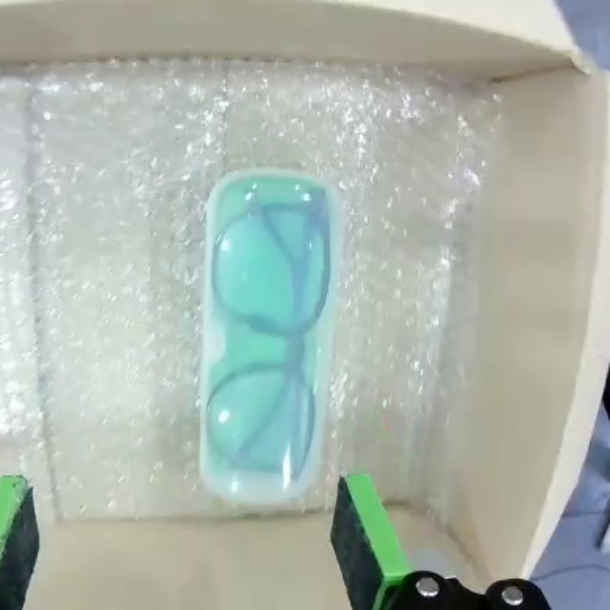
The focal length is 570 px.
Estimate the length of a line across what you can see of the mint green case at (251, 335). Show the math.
Real size ≈ 6.0 cm
Edge pixels: (204, 334), (332, 339)
Apparent size = √((332 - 204)² + (339 - 334)²) = 128 px
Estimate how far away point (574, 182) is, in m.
0.196
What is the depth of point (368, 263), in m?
0.266
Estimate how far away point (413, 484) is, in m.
0.308
